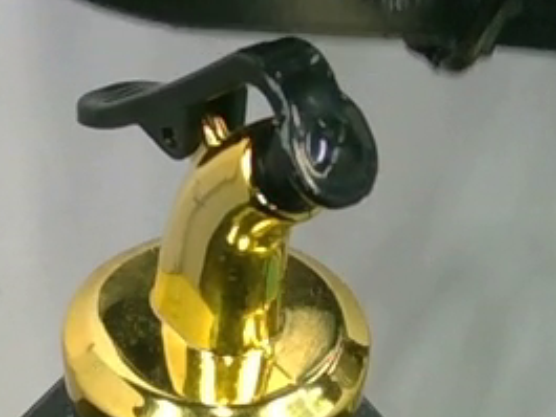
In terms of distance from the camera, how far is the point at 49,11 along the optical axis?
297 millimetres

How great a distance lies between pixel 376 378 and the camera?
46.0 centimetres

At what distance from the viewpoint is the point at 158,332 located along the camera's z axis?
103mm

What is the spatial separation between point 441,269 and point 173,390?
0.333 metres

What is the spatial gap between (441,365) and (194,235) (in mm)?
389

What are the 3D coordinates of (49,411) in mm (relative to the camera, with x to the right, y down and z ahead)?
(-30, 27, 116)

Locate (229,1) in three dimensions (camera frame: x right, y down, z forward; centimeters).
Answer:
(-0.6, -2.6, 11.4)

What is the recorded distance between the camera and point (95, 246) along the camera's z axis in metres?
0.362

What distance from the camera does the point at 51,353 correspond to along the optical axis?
1.293ft

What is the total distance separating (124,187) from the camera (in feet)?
1.141

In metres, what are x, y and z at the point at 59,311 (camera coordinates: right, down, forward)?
(-0.094, 0.044, 0.380)

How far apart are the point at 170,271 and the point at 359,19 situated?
0.132 feet

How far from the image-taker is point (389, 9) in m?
0.116

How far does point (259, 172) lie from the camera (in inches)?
3.41

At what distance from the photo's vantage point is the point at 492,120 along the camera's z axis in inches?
14.69
